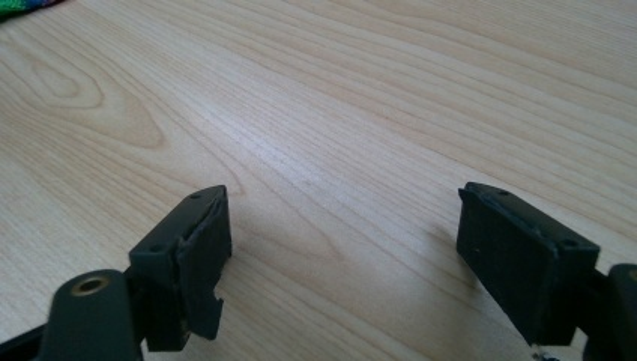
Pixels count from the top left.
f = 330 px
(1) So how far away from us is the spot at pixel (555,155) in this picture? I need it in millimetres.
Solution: Around 122 mm.
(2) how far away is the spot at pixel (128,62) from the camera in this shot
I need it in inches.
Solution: Close to 5.9 in.
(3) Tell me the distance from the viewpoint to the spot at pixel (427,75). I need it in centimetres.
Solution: The camera is 14.2 cm from the spot at pixel (427,75).
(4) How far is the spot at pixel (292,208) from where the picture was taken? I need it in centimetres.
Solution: The camera is 11.3 cm from the spot at pixel (292,208).
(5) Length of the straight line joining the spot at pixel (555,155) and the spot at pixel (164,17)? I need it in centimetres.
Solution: Approximately 18.7 cm.
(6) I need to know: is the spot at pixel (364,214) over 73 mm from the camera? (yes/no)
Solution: yes
